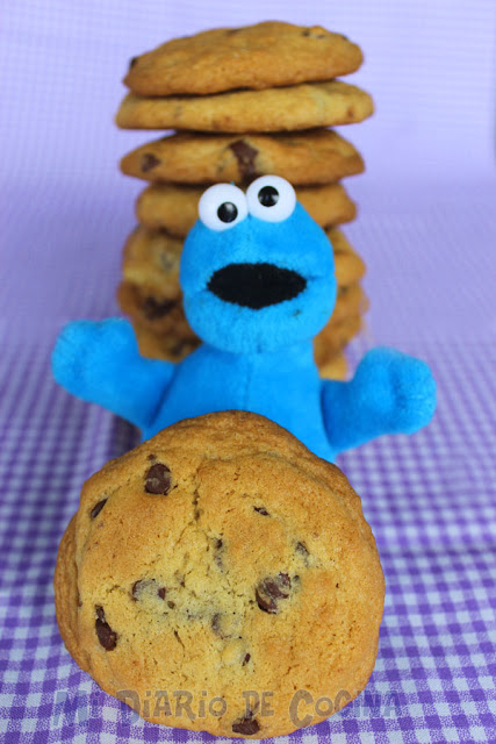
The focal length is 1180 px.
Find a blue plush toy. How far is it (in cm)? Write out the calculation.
Position in the image: (249, 336)
Edge pixels: (67, 326), (426, 367)
Apparent size = sqrt((426 - 67)^2 + (367 - 326)^2) = 361 px
Physical size ≈ 10.0 cm
Distance from the camera = focal length * physical size / apparent size = 1180 * 10.0 / 361 = 32.7 cm
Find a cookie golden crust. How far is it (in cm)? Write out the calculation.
Position in the image: (223, 579)
Edge pixels: (84, 486), (369, 674)
Apparent size = sqrt((369 - 84)^2 + (674 - 486)^2) = 341 px
Physical size ≈ 8.2 cm
Distance from the camera = focal length * physical size / apparent size = 1180 * 8.2 / 341 = 28.4 cm
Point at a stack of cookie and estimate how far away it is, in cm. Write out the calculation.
Position in the image: (238, 144)
Edge pixels: (182, 357), (277, 22)
Apparent size = sqrt((277 - 182)^2 + (357 - 22)^2) = 348 px
Physical size ≈ 10.9 cm
Distance from the camera = focal length * physical size / apparent size = 1180 * 10.9 / 348 = 37.0 cm
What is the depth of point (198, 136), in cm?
37.5
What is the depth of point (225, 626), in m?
0.280
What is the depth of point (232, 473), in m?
0.291
